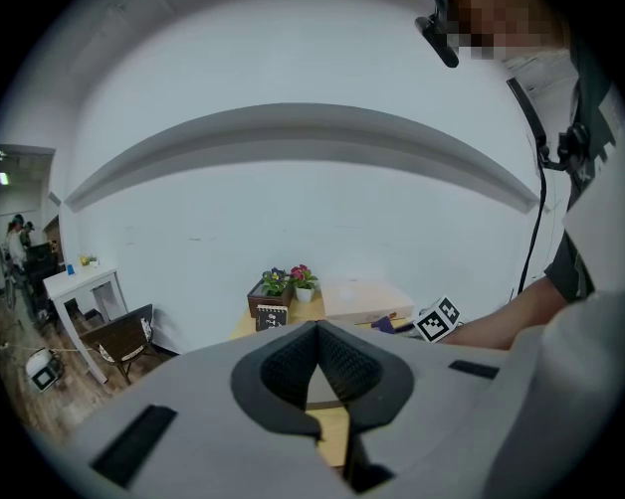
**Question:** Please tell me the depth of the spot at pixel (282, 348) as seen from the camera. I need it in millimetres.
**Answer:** 72mm

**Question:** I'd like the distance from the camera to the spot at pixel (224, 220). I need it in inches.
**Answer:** 24.3in

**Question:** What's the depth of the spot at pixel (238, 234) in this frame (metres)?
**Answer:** 0.632m

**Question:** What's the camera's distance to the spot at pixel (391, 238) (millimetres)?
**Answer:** 646mm

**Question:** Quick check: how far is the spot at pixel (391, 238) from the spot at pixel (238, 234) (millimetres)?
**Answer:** 696mm

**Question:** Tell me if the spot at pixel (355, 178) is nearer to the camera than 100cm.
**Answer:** yes

